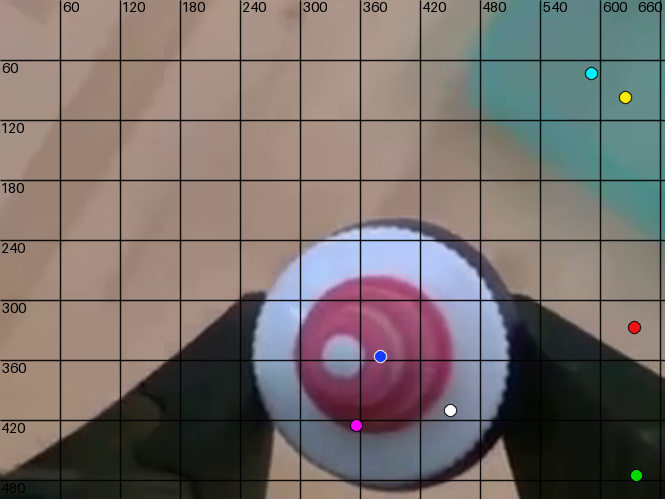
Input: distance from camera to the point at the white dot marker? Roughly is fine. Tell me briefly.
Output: Close to 3 inches.
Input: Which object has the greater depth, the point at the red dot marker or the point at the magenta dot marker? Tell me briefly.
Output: Farther: the point at the red dot marker
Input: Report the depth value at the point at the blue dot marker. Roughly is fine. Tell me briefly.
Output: I'd say 3 inches.
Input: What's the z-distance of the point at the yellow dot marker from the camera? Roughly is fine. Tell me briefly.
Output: About 11 inches from the camera.
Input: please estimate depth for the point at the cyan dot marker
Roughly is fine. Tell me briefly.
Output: Its depth is about 11 inches.
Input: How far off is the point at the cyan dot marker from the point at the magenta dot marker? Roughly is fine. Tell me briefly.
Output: About 9 inches apart.
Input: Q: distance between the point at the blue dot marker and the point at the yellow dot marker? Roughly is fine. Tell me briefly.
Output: 9 inches or so.
